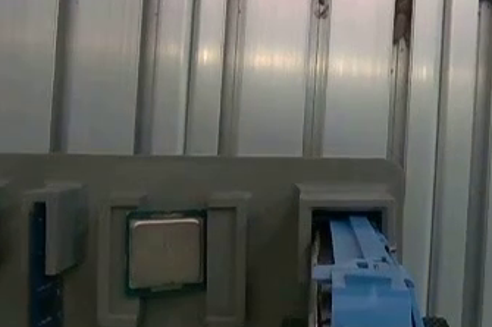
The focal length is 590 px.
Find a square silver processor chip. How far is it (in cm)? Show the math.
Location: (165, 244)
Endpoints: (128, 252), (201, 252)
Apparent size = 201 − 128 = 73 px
Actual size ≈ 3.1 cm
Depth = focal length × actual size / apparent size = 590 × 3.1 / 73 = 25.1 cm
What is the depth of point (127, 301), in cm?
25.6
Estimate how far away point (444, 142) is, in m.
0.278
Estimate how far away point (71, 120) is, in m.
0.274
